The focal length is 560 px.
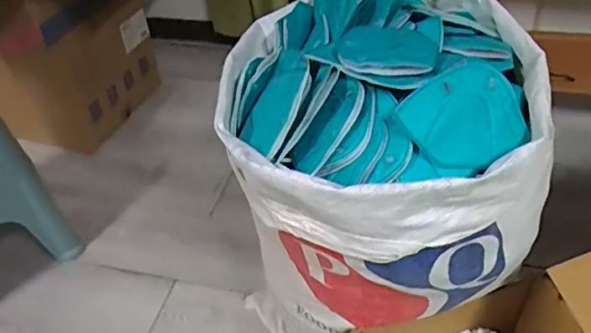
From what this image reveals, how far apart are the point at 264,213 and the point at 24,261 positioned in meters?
0.84

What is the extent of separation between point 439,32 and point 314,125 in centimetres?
19.0

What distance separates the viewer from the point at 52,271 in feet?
4.09

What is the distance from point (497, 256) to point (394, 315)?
15.7cm

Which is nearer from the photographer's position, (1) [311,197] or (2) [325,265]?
(1) [311,197]

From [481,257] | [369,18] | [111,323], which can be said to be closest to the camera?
[481,257]

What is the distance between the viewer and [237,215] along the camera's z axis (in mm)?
1389

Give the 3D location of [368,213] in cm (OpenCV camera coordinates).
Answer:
(7.0, 4.5, 54.2)

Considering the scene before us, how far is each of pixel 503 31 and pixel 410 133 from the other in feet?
0.76

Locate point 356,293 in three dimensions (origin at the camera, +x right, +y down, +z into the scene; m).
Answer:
(0.075, 0.156, 0.689)

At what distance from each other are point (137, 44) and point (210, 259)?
79.3 centimetres

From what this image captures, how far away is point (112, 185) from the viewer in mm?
1448

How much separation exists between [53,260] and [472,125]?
103.3 centimetres

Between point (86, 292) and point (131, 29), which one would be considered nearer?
point (86, 292)

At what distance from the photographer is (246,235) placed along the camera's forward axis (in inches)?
52.77

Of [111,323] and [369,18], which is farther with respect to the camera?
[111,323]

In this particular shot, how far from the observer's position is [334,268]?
25.75 inches

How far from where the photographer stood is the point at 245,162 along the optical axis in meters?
0.57

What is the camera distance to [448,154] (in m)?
0.56

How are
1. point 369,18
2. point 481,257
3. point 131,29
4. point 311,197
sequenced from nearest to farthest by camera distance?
point 311,197
point 481,257
point 369,18
point 131,29

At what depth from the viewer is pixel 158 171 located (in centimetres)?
148.9

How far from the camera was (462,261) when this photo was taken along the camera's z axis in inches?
24.14

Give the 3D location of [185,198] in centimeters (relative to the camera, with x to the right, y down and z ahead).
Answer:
(-27.8, 8.2, 141.5)
